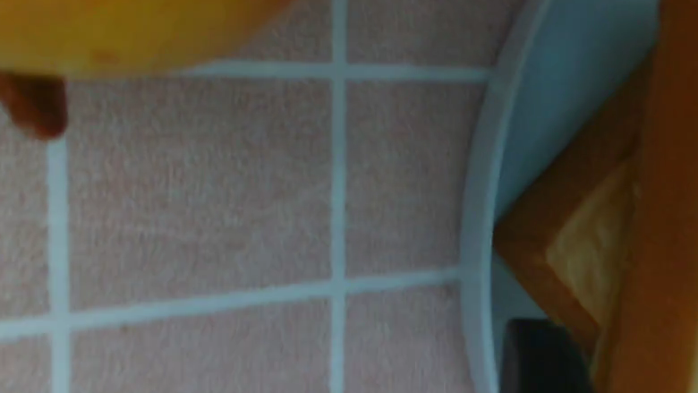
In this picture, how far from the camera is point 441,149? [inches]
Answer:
The depth is 6.2 inches.
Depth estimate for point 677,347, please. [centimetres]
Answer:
Somewhere near 14.2 centimetres.
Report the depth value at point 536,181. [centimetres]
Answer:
It's roughly 16.1 centimetres from the lens.
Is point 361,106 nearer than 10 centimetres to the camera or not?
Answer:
no
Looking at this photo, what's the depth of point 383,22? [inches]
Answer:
Around 5.8 inches.
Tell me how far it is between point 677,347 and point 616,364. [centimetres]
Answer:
About 1.2 centimetres apart.
